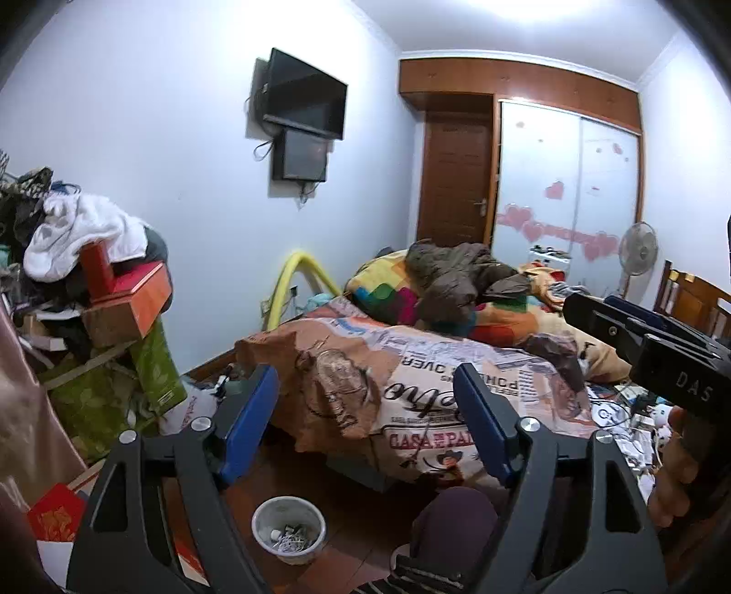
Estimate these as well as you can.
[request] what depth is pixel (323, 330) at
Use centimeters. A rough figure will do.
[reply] 80 centimeters
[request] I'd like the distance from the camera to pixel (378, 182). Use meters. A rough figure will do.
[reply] 2.43 meters
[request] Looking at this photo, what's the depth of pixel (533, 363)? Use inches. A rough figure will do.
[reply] 29 inches
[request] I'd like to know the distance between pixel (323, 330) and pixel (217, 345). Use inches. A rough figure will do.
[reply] 33 inches
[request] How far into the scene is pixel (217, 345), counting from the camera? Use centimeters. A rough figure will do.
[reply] 130 centimeters
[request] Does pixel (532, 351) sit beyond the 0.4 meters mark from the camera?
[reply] Yes
